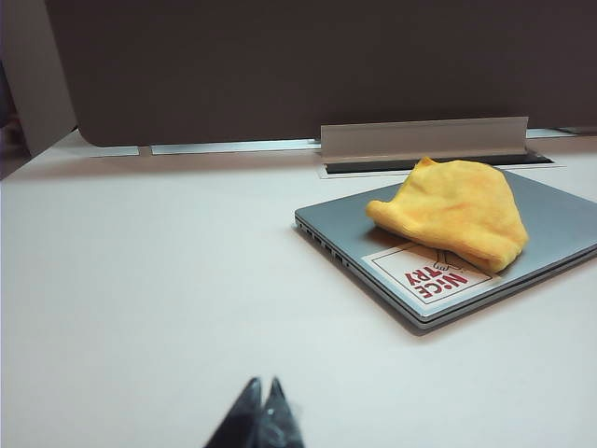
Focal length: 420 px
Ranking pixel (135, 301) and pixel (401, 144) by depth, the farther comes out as pixel (401, 144).
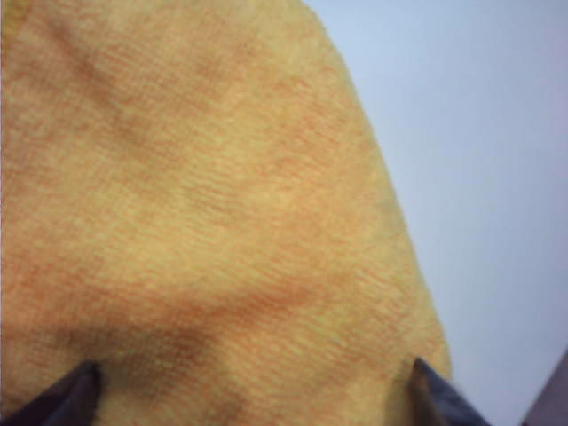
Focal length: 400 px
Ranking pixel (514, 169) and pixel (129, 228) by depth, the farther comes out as pixel (514, 169).
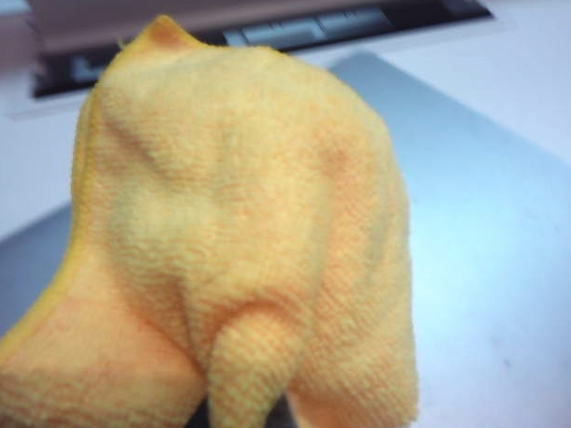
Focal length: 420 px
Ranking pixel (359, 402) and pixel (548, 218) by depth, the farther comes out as pixel (548, 218).
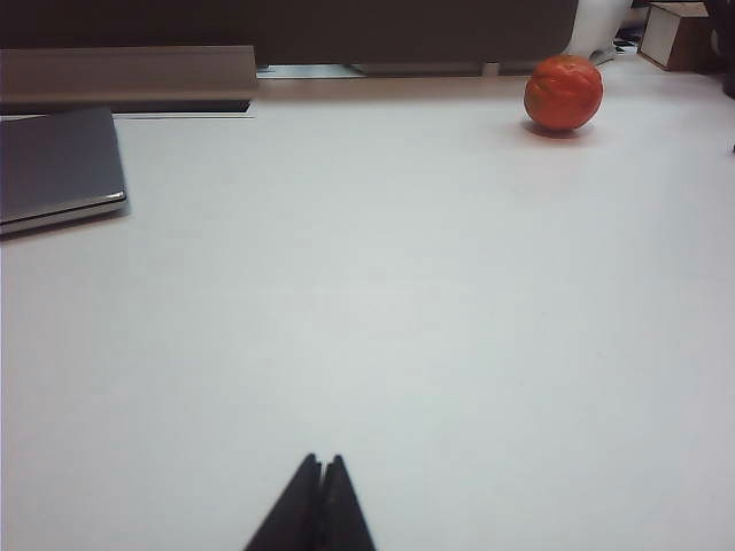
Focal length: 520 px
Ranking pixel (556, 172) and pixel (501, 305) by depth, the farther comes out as pixel (556, 172).
